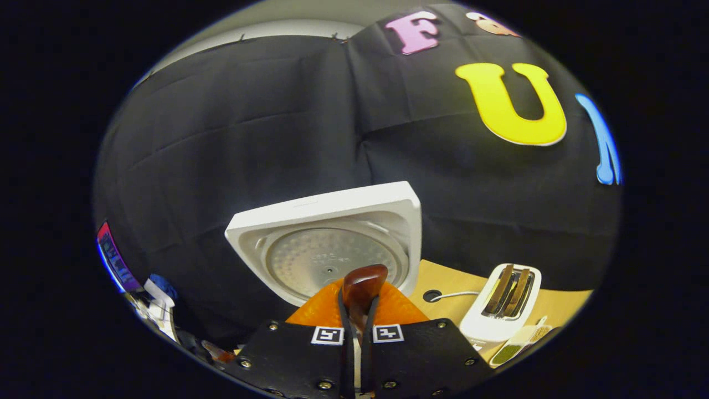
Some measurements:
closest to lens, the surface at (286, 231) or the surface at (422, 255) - the surface at (286, 231)
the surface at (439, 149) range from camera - 48.9 cm
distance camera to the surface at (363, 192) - 17.4 cm
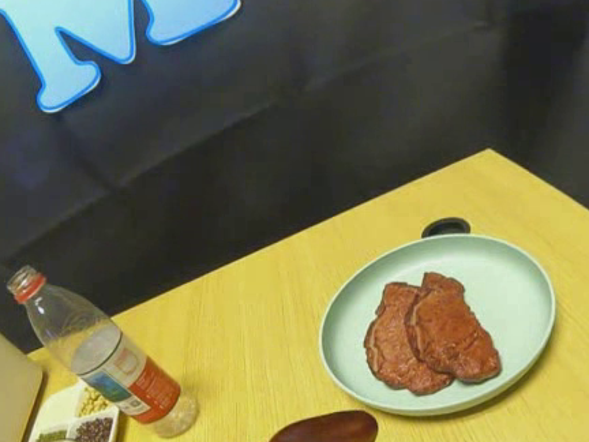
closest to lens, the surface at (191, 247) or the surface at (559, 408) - the surface at (559, 408)
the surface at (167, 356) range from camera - 47.8 cm
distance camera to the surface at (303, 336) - 40.8 cm
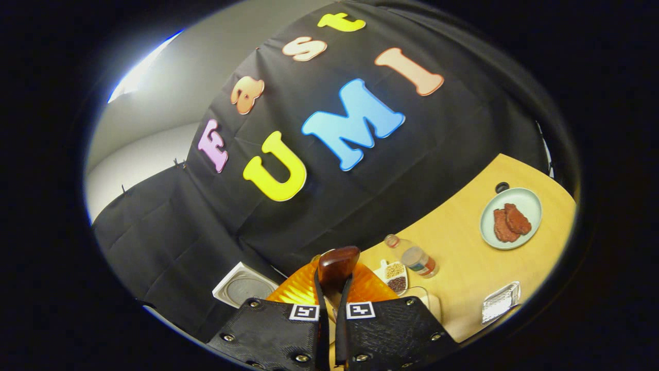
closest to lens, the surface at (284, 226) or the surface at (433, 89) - the surface at (433, 89)
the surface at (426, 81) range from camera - 43.8 cm
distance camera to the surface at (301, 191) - 76.8 cm
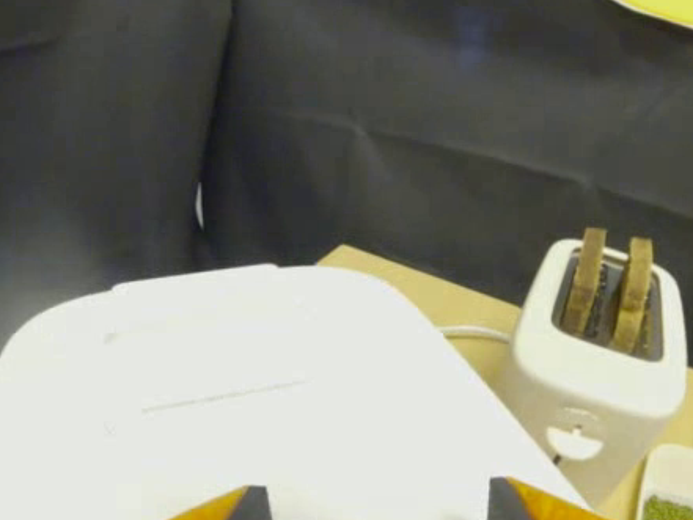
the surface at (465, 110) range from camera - 67.2 cm
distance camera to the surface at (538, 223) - 69.3 cm
